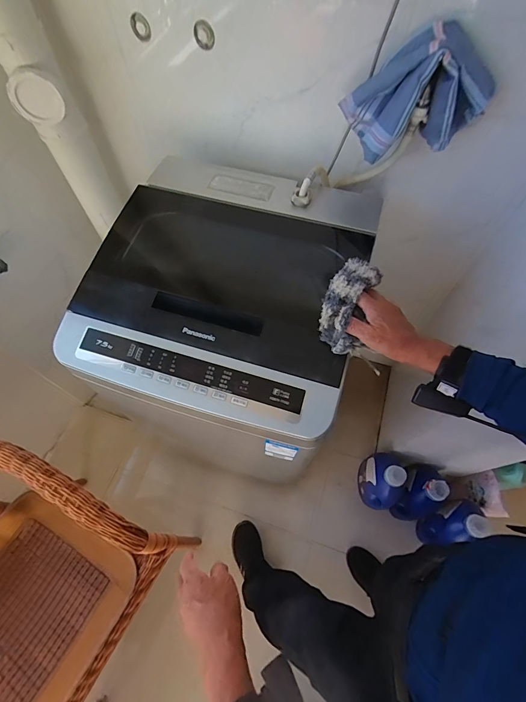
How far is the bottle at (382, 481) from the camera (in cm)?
117.0
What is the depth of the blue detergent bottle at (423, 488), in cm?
112.4
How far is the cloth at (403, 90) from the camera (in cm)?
59.8
